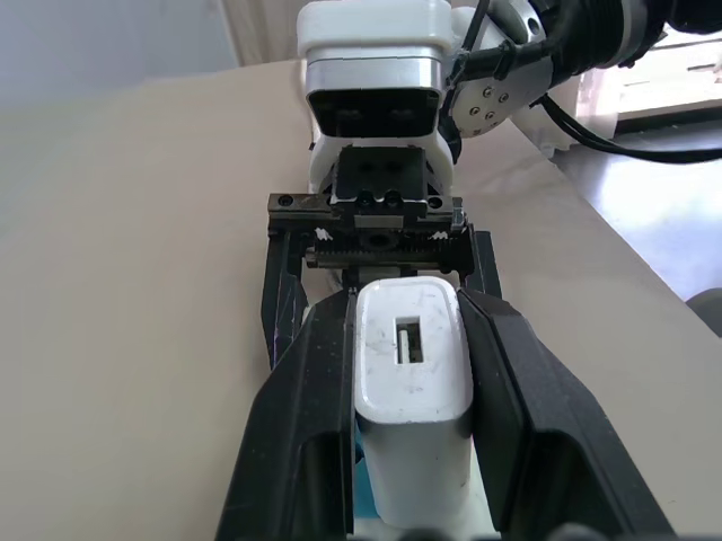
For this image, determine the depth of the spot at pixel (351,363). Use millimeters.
74 millimeters.

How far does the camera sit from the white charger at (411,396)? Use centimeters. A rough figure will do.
8 centimeters.

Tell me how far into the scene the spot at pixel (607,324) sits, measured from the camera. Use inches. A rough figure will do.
8 inches.

